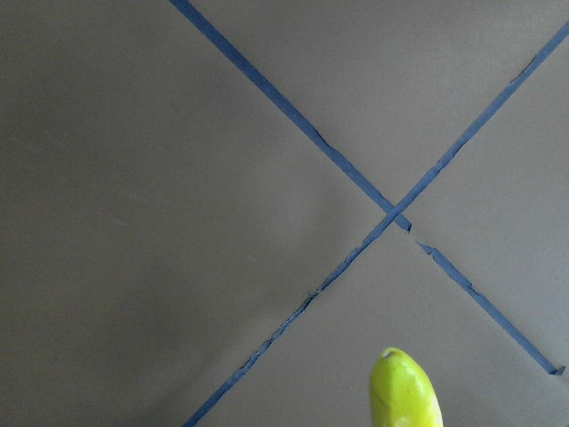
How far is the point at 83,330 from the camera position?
0.371 meters

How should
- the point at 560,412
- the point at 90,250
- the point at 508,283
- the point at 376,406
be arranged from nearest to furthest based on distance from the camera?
the point at 376,406, the point at 90,250, the point at 508,283, the point at 560,412

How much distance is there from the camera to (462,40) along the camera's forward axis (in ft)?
1.191

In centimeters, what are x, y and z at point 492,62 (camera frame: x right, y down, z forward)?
(18.7, -13.9, 37.3)

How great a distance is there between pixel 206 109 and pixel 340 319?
0.239 metres

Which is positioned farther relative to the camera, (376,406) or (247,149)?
(247,149)

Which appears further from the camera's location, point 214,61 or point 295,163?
point 295,163

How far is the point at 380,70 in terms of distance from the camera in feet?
1.172

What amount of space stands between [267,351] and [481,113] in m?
0.306

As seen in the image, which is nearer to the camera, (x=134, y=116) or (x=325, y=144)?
(x=134, y=116)

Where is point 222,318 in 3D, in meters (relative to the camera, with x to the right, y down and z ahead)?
(-0.059, 0.097, 0.392)

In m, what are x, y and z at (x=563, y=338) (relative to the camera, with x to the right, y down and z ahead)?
(0.323, 0.142, 0.477)

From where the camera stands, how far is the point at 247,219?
0.371 metres

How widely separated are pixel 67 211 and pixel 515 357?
0.490m

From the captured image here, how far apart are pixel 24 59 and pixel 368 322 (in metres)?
0.378

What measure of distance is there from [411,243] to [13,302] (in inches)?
14.32

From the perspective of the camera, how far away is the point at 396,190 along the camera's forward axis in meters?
0.390

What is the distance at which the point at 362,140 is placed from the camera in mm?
371

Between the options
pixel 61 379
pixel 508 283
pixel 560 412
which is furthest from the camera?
pixel 560 412

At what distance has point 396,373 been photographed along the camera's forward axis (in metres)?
0.293

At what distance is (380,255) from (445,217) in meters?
0.075

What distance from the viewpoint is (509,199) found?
0.415 m

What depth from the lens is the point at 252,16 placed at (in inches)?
12.88
